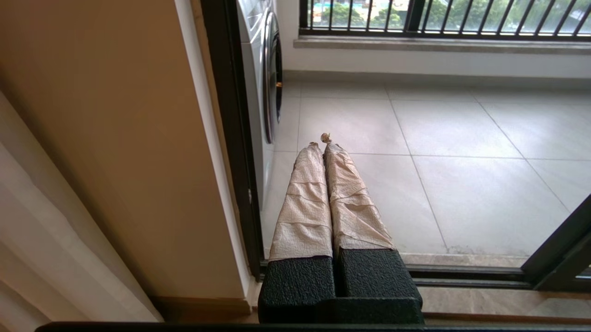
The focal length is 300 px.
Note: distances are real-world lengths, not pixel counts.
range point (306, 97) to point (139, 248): 57.1 in.
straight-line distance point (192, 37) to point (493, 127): 69.6 in.
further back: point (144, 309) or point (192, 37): Point (144, 309).
